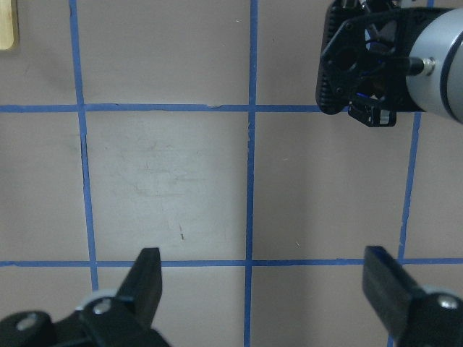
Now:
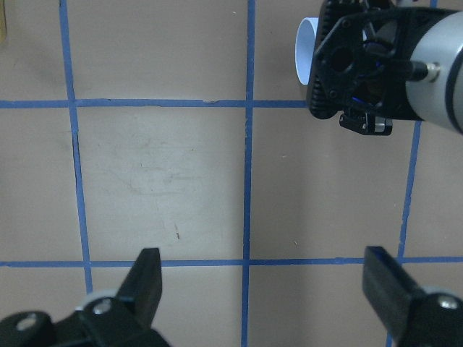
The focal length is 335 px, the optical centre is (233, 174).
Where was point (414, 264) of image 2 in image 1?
[415, 266]
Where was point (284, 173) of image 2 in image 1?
[286, 176]
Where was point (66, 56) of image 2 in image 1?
[75, 62]
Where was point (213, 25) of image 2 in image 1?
[217, 33]
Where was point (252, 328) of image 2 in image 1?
[255, 328]
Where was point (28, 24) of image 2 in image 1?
[40, 31]
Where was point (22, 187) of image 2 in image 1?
[32, 189]
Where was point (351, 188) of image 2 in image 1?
[352, 190]
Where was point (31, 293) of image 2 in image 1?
[38, 292]
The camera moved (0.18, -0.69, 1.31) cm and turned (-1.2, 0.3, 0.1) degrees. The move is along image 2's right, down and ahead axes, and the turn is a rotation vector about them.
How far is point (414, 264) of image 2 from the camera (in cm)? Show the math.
Match in image 1: (415, 266)
Lens distortion: small
Without the rotation = (415, 266) rotated by (1.2, -0.3, -0.1) degrees = (412, 258)
Shift in y = 258 - 264 = -6 px, too small to triangulate
Estimated depth: about 51.1 cm
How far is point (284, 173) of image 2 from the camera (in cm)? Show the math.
Match in image 1: (286, 176)
Lens distortion: small
Without the rotation = (286, 176) rotated by (1.2, -0.3, -0.1) degrees = (284, 169)
Shift in y = 169 - 173 = -4 px, too small to triangulate
Estimated depth: about 47.9 cm
